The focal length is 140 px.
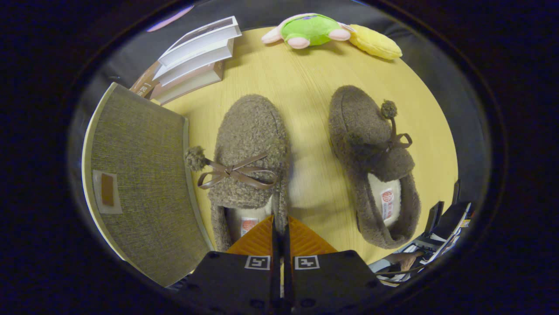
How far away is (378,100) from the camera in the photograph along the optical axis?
0.646 ft

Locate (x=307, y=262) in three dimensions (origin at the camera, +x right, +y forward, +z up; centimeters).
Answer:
(1.4, 6.1, -6.3)

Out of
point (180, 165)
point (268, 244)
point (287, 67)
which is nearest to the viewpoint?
point (268, 244)

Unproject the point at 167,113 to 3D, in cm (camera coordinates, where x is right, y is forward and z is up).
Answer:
(-17.0, 14.8, 8.3)

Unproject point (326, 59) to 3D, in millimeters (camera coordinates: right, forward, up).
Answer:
(89, 209, 244)

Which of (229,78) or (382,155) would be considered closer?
(382,155)

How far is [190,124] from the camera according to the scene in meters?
0.20

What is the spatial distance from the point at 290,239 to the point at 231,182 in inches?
2.93

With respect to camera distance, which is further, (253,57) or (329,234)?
(253,57)

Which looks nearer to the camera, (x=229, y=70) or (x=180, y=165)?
(x=180, y=165)

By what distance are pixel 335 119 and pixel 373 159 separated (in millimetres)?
62

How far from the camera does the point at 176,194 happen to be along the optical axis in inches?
5.86

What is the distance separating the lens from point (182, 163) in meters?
0.18

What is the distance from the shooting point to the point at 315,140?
0.20m

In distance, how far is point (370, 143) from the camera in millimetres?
114

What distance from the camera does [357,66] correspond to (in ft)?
0.67

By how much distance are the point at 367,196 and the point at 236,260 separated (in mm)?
122

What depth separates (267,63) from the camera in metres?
0.21

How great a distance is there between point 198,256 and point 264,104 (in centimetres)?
25.6

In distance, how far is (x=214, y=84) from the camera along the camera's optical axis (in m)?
0.21

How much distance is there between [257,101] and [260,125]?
1.62 inches

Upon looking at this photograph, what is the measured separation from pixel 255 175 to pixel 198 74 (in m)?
0.23

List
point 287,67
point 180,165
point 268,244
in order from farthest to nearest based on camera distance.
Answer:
point 287,67, point 180,165, point 268,244
